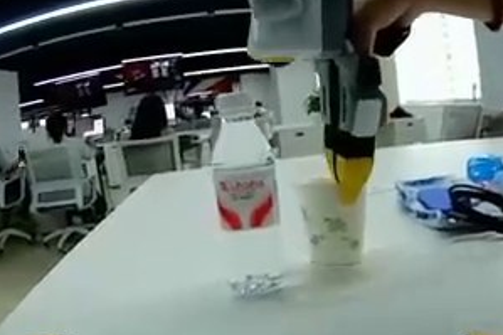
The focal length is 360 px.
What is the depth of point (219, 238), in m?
0.480
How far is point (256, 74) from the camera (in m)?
5.079
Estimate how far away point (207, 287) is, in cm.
33.9
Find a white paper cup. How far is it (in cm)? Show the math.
Pixel: (335, 224)
Edges: (305, 222), (364, 222)
Span in the image = 364 - 305 = 59 px
Actual span ≈ 5.9 cm
Depth = focal length × actual span / span in the image = 360 × 5.9 / 59 = 36.0 cm
